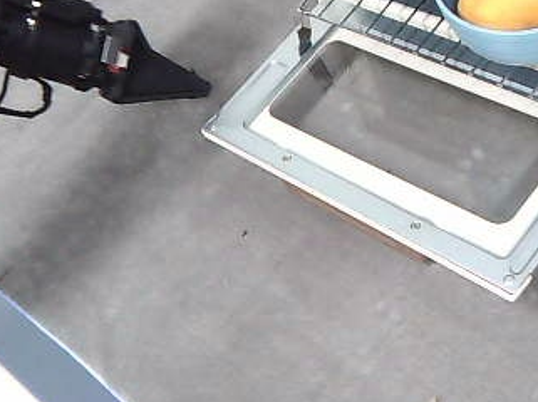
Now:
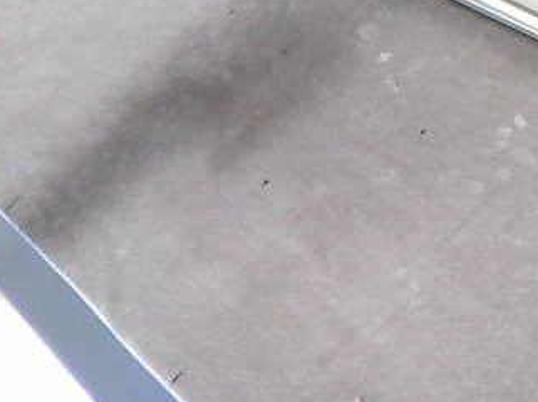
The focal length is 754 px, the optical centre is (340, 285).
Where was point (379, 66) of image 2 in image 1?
[342, 115]
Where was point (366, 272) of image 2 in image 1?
[347, 307]
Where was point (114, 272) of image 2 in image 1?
[106, 331]
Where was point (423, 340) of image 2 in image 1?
[406, 366]
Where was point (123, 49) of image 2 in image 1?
[100, 123]
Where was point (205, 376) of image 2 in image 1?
out of view
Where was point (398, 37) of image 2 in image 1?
[357, 89]
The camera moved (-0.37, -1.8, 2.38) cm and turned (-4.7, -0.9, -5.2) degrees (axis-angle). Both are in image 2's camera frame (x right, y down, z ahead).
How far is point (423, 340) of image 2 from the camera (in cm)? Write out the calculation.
Same point in image 1: (406, 366)
Lens distortion: small
Corrected for the turn = (406, 366) rotated by (4.7, 0.9, 5.2) degrees = (413, 310)
Disparity in y = 310 − 340 = -30 px
Pixels from centre = 310 − 285 = 25 px
Depth = (focal length × move down − pixels from centre × move ahead) / disparity = (754 × (-1.8) − 25 × 2.38) / (-30) = (-1357.2 − 59.5) / (-30) = -1416.7 / (-30) = 47.2 cm
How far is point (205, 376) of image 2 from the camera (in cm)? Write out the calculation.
Same point in image 1: out of view, so can't triangulate
Depth ≈ 50.6 cm
